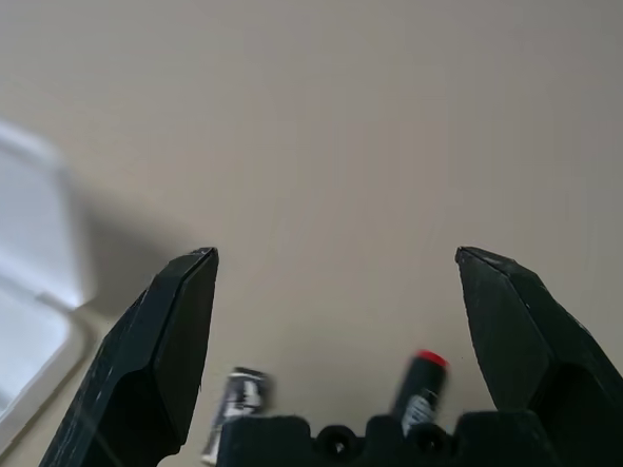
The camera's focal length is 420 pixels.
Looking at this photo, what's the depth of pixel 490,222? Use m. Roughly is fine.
0.26
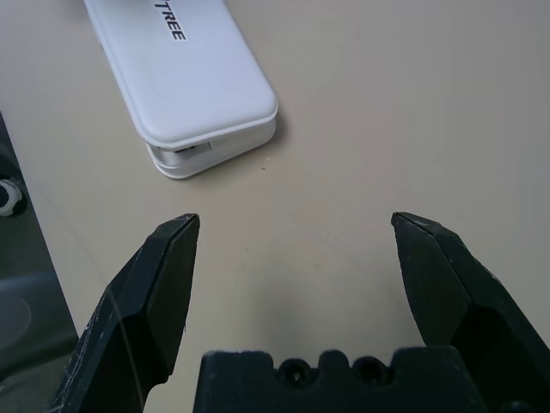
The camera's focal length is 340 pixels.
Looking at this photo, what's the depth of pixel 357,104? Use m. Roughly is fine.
0.24
